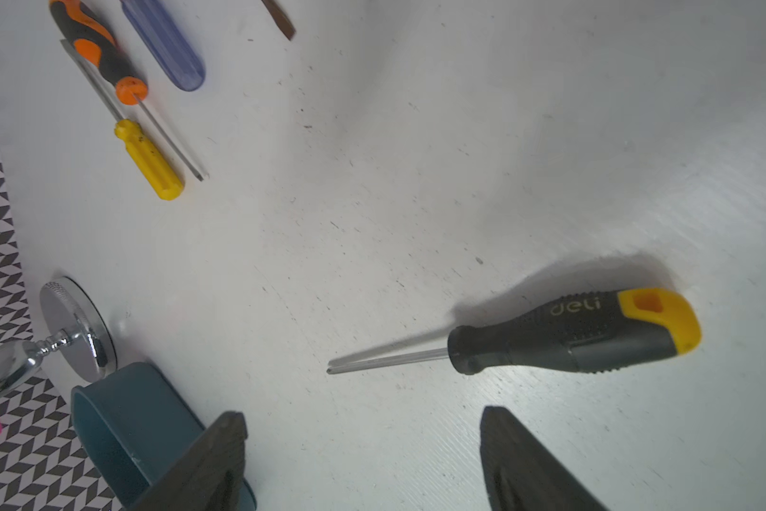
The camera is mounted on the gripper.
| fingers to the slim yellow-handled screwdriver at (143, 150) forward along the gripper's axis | 0.17 m |
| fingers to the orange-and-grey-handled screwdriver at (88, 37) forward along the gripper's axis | 0.18 m |
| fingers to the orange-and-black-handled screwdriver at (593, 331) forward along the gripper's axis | 0.03 m |
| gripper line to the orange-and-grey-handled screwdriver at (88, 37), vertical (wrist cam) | up 0.10 m |
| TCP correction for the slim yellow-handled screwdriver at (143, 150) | left 0.15 m, up 0.04 m |
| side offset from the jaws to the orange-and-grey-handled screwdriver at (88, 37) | left 0.17 m |
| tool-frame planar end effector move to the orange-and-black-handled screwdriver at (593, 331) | right 0.09 m, up 0.01 m |
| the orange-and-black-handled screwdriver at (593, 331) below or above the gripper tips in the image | above |
